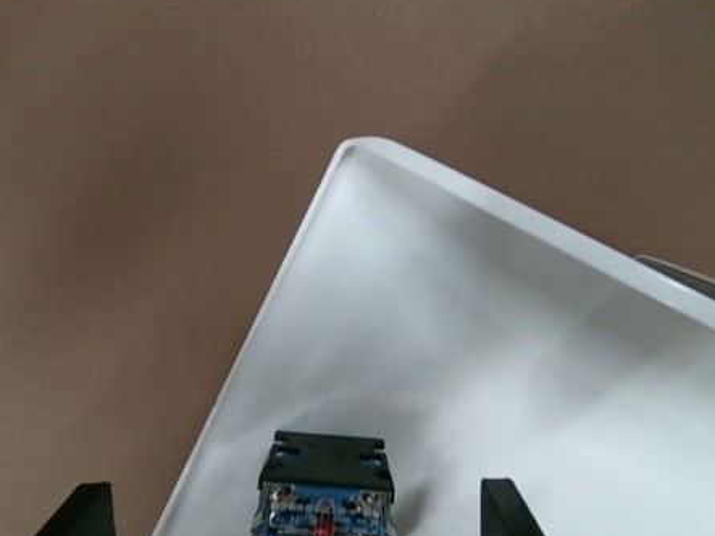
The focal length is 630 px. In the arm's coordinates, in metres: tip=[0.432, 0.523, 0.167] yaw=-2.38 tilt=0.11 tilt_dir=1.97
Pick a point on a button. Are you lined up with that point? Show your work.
Button: pixel (321, 528)
Spot straight below the gripper: (296, 491)
Error right in the picture ≈ 0.007 m
Error up in the picture ≈ -0.005 m
Picture right, in the arm's axes = (cos(yaw), sin(yaw)) = (cos(-2.38), sin(-2.38)) = (-0.724, -0.690)
Picture up, in the arm's axes = (-sin(yaw), cos(yaw)) = (0.690, -0.724)
Move = error right * picture right + error up * picture up = 0.007 * (-0.724, -0.690) + (-0.005) * (0.690, -0.724) = (-0.009, -0.001) m
Goal = tip + move = (0.432, 0.523) + (-0.009, -0.001) = (0.423, 0.522) m
Distance to move = sqrt((-0.009)^2 + (-0.001)^2) = 0.009 m
Lined up (within 0.02 m)? 0.009 < 0.02, so yes
